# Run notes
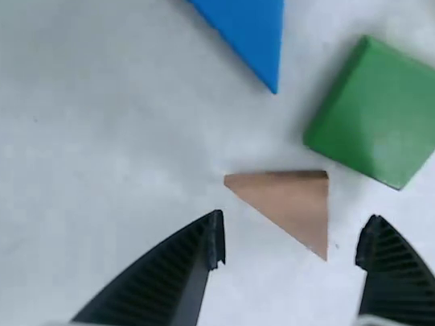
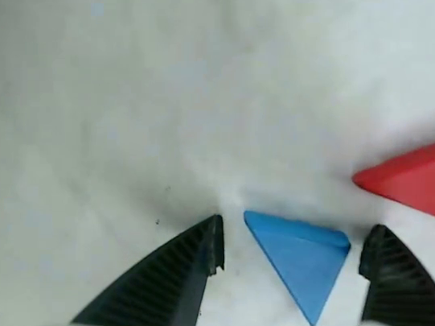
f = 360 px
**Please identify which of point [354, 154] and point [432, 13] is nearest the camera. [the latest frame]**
Point [432, 13], it seems.

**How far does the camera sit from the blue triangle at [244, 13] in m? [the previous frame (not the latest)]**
Roughly 0.098 meters.

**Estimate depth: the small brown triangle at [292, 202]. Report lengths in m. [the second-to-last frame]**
Depth: 0.128 meters.

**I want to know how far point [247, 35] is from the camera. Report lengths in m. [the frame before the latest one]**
Approximately 0.100 meters.

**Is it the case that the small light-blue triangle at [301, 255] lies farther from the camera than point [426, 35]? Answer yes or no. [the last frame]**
Yes

